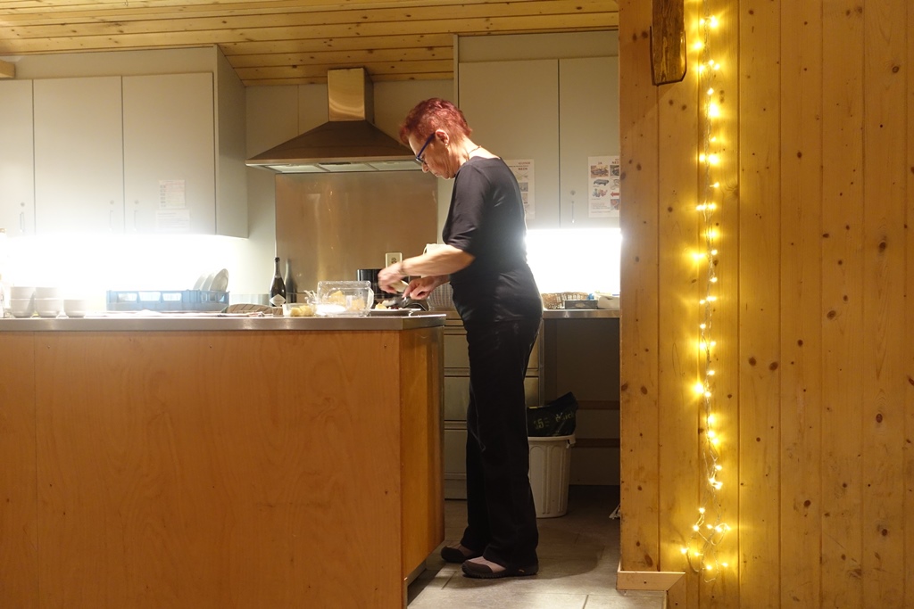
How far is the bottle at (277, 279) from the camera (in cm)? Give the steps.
Edges: (279, 257), (275, 306)
True size: about 26.4 cm
Size in pixels = sqrt((279 - 275)^2 + (306 - 257)^2) = 49 px
Focal length: about 1220 px
Distance = focal length * true size / size in pixels = 1220 * 26.4 / 49 = 657.3 cm
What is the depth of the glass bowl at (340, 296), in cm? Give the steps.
Edges: (314, 298), (374, 297)
True size: about 20.1 cm
Size in pixels = sqrt((374 - 314)^2 + (298 - 297)^2) = 60 px
Distance = focal length * true size / size in pixels = 1220 * 20.1 / 60 = 408.7 cm
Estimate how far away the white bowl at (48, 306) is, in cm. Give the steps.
Edges: (34, 307), (62, 307)
True size: about 9.7 cm
Size in pixels = 62 - 34 = 28 px
Distance = focal length * true size / size in pixels = 1220 * 9.7 / 28 = 422.6 cm
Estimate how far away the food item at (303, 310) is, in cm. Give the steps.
Edges: (289, 310), (315, 310)
True size: about 8.9 cm
Size in pixels = 315 - 289 = 26 px
Distance = focal length * true size / size in pixels = 1220 * 8.9 / 26 = 417.6 cm
